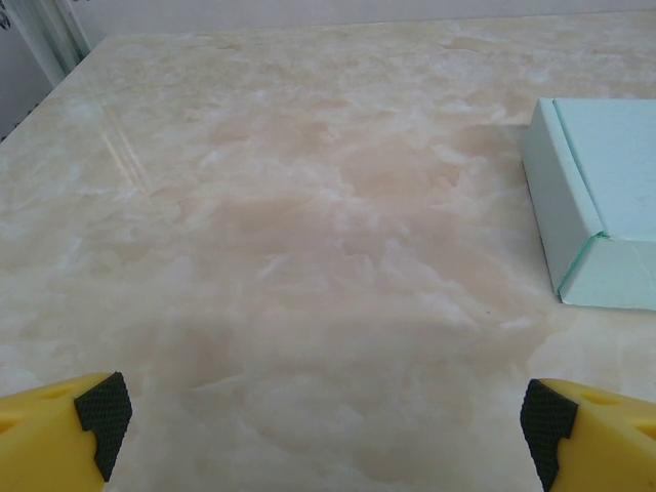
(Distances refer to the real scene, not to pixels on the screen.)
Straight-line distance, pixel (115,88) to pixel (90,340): 25.5 centimeters.
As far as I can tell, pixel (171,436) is 15.6 centimeters from the camera.
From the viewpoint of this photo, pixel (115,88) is 34.8 centimeters away.
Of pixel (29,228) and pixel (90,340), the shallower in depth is pixel (90,340).
